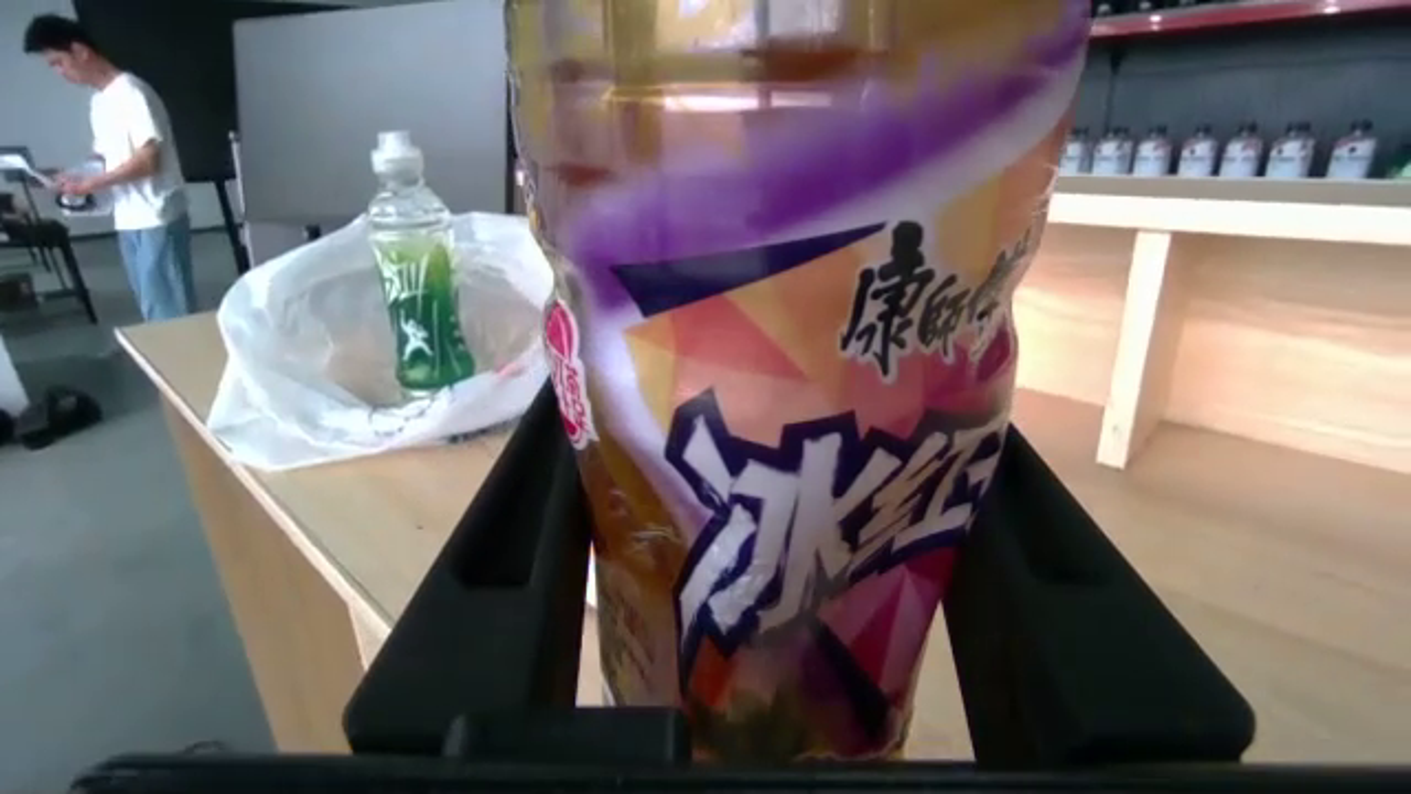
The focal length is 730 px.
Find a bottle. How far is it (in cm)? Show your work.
Location: (408, 217)
Edge pixels: (377, 267), (453, 255)
Span in pixels = √((453 − 377)² + (267 − 255)²) = 77 px
Physical span ≈ 6.5 cm
Depth = focal length × physical span / span in pixels = 730 × 6.5 / 77 = 61.6 cm
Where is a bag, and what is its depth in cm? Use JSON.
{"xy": [316, 406], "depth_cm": 62.8}
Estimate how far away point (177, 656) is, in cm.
174.7
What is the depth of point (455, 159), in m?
0.959
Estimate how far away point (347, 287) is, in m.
0.722
